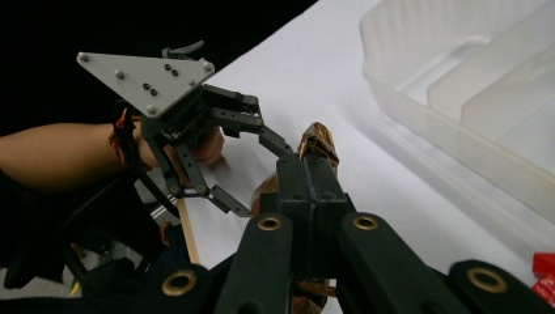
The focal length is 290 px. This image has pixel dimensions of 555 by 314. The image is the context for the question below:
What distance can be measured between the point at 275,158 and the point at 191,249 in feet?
0.431

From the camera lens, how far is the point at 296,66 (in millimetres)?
426

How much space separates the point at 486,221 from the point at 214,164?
0.285 m

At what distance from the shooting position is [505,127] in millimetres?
219

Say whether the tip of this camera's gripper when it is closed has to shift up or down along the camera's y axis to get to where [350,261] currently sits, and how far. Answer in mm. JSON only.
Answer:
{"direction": "down", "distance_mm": 17}

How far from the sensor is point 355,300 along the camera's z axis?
0.066 meters

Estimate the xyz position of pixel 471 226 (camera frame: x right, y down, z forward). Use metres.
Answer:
(0.135, 0.048, 0.195)

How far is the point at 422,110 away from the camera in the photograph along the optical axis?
210 mm

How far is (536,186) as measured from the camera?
0.160 metres

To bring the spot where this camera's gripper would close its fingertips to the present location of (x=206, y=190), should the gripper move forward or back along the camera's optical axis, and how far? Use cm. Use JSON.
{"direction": "forward", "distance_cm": 12.4}

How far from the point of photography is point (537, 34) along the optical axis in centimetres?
20.7

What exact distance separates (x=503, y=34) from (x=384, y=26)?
3.56 inches

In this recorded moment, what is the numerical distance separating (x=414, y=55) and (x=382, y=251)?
28.4 centimetres

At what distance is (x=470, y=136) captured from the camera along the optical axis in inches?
7.07

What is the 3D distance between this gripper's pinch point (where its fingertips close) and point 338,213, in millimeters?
37

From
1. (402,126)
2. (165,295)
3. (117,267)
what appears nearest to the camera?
(165,295)

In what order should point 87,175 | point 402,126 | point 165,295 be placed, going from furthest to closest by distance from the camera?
point 87,175 → point 402,126 → point 165,295

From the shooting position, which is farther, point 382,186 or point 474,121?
point 382,186

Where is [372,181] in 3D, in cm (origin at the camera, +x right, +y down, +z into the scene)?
(8.4, 2.2, 25.2)

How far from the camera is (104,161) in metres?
0.392

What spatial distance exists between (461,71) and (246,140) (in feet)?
0.789

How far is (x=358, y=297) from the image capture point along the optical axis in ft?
0.214

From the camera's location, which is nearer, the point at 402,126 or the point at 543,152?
the point at 543,152

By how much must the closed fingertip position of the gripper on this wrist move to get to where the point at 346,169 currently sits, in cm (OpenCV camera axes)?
(5.7, 0.5, 15.9)

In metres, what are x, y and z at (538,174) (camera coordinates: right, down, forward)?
(0.139, 0.009, 0.150)

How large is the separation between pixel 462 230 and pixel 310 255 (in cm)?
16.9

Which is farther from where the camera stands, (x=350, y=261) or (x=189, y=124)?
(x=189, y=124)
